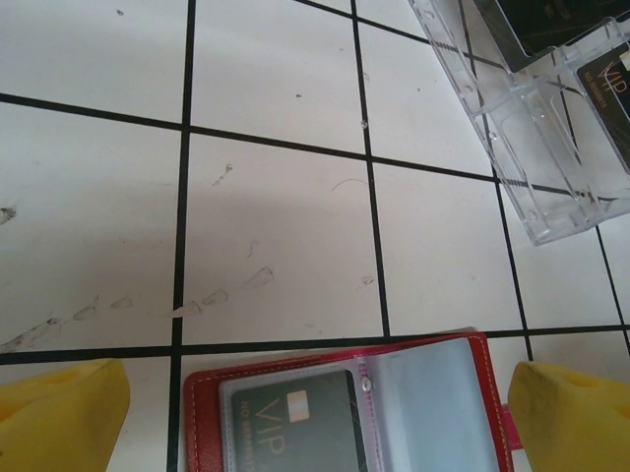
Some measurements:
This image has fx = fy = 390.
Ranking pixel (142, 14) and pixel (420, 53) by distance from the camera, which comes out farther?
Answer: pixel (420, 53)
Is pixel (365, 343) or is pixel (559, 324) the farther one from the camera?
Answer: pixel (559, 324)
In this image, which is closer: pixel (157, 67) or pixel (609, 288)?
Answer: pixel (157, 67)
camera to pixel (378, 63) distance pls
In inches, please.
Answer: 9.7
